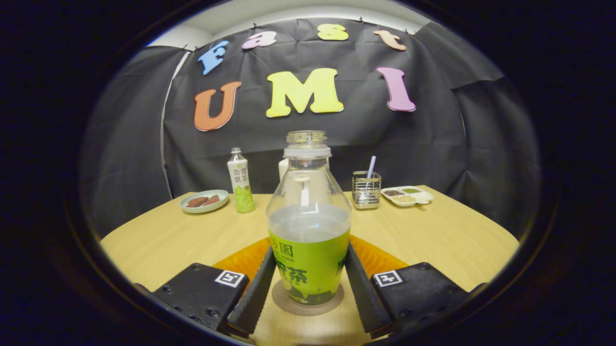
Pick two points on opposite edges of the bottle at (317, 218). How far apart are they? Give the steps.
Real size ≈ 5.6 cm
Edge pixels: (267, 216), (350, 220)
Size in the image = √((350 − 267)² + (220 − 216)²) = 83 px
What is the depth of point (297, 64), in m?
0.571
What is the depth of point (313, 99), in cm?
60.0
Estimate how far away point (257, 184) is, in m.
0.664
